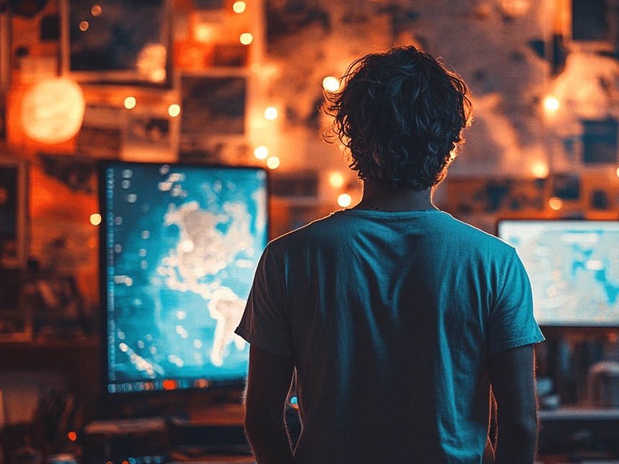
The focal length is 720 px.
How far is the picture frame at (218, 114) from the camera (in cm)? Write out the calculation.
Endpoints: (214, 75), (214, 163)
Physical size ≈ 31.2 cm
Apparent size = 163 − 75 = 88 px
Distance = focal length × physical size / apparent size = 720 × 31.2 / 88 = 255.3 cm
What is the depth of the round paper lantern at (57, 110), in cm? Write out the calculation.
Endpoints: (52, 78), (52, 143)
Physical size ≈ 22.5 cm
Apparent size = 143 − 78 = 65 px
Distance = focal length × physical size / apparent size = 720 × 22.5 / 65 = 249.2 cm
